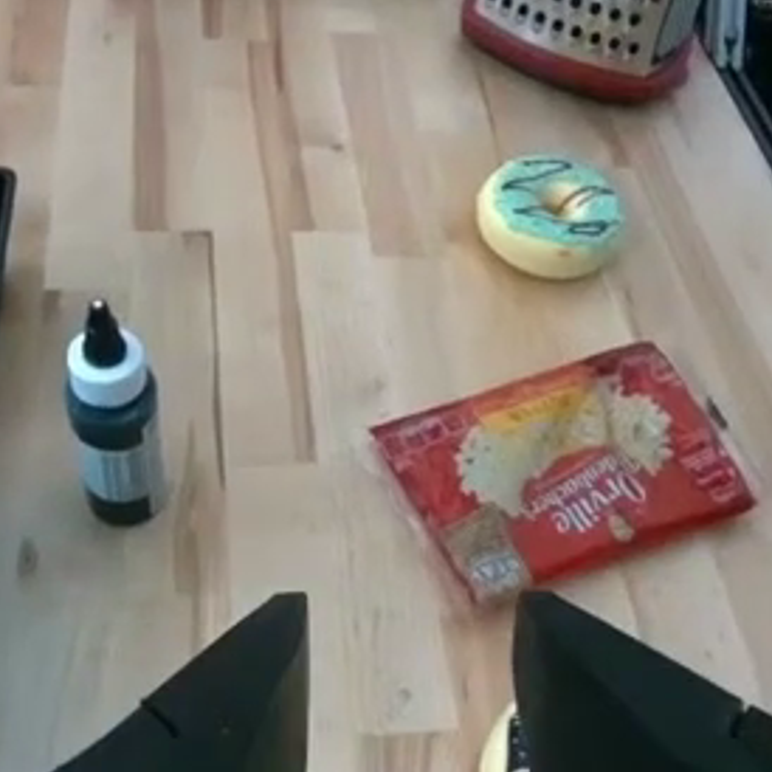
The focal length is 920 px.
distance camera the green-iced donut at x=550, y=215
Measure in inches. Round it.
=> ~20 in
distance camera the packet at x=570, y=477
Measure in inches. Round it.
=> ~16 in
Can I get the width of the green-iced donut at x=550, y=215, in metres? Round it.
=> ~0.08 m
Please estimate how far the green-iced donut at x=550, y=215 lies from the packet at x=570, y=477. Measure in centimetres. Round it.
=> ~16 cm
